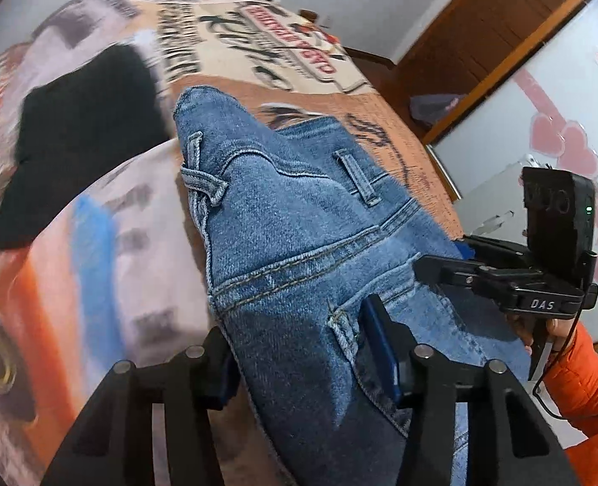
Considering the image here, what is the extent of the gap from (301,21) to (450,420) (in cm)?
64.5

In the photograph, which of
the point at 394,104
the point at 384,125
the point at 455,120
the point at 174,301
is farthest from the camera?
the point at 394,104

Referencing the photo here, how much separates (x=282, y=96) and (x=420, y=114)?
1700mm

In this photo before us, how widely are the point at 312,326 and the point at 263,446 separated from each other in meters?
0.10

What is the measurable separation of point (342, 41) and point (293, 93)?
184.2cm

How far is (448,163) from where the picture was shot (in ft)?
4.19

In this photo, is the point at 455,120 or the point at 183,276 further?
the point at 455,120

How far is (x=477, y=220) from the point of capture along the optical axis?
36.20 inches

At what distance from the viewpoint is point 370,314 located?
10.0 cm

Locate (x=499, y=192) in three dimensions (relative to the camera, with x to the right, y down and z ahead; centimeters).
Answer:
(80.9, -20.2, 80.1)

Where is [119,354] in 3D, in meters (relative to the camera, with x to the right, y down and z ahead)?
(-0.109, 0.067, 0.118)

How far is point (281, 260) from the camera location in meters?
0.10

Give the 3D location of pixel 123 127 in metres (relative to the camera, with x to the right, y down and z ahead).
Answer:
(-0.165, -0.106, 0.183)

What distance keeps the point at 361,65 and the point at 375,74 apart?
0.14 meters

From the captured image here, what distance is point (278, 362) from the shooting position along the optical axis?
3.24 inches

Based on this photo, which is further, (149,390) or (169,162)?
(169,162)

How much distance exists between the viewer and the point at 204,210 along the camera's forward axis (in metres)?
0.12

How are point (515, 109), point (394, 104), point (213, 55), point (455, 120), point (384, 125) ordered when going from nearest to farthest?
1. point (213, 55)
2. point (384, 125)
3. point (515, 109)
4. point (455, 120)
5. point (394, 104)

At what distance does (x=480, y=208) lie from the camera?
2.966 feet

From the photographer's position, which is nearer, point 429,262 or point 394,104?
point 429,262

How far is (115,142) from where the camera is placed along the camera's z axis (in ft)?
0.59

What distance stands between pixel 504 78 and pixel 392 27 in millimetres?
1204

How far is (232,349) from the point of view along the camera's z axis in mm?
84
